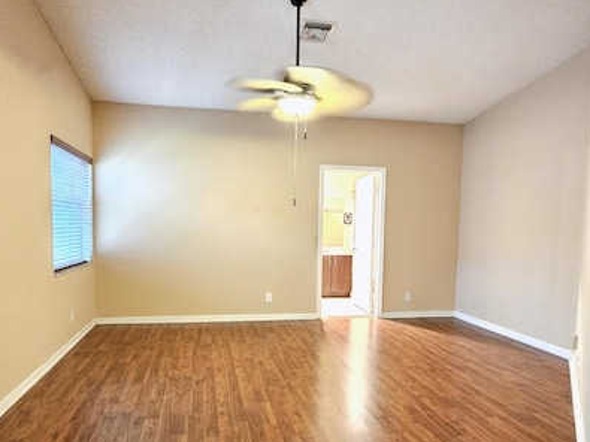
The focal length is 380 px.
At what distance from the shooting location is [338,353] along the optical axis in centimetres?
380

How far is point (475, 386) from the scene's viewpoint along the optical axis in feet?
10.1

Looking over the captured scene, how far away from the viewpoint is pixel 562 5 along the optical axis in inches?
124

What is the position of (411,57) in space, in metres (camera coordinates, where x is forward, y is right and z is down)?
(3.79, 1.08, -1.52)

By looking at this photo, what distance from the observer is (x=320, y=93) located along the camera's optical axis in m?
4.10

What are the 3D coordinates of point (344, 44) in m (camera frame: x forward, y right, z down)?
(3.48, 0.41, -1.53)

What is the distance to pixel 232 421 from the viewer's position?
2333 mm

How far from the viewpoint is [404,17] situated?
3216mm

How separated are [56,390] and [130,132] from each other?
3.07 m

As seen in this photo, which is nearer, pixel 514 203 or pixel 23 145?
pixel 23 145

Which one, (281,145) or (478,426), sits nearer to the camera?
(478,426)

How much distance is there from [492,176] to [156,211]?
4207mm

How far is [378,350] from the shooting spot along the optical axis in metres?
3.94

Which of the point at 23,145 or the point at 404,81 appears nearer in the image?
the point at 23,145

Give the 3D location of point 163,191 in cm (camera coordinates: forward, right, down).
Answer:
(470, -167, -35)

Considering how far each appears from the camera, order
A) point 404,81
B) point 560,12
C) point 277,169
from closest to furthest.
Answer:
point 560,12, point 404,81, point 277,169

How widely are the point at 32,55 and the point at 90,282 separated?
2533 mm

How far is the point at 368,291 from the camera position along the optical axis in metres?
5.65

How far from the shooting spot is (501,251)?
185 inches

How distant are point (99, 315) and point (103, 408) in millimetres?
2368

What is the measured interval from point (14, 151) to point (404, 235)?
453 centimetres

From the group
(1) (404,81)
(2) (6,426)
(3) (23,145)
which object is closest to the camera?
(2) (6,426)

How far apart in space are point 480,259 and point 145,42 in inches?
180
